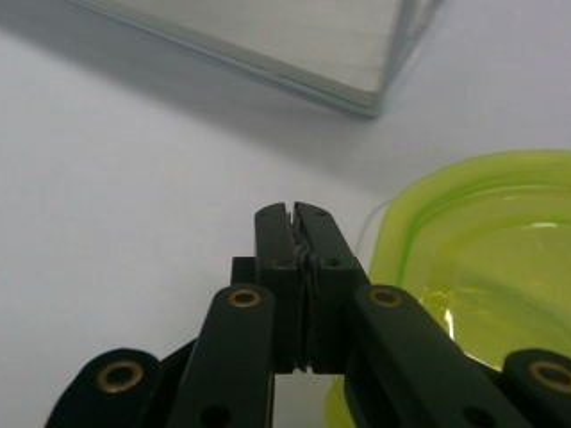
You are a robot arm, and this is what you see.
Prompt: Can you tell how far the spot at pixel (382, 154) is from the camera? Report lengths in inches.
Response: roughly 7.2 in

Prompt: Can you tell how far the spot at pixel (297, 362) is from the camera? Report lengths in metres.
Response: roughly 0.082 m

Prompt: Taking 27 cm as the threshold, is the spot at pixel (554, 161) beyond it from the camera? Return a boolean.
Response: false

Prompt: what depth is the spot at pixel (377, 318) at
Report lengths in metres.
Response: roughly 0.067 m

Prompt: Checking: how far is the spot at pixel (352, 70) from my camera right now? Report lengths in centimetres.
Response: roughly 18.8 cm

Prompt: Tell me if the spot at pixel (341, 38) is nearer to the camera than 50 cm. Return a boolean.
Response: true

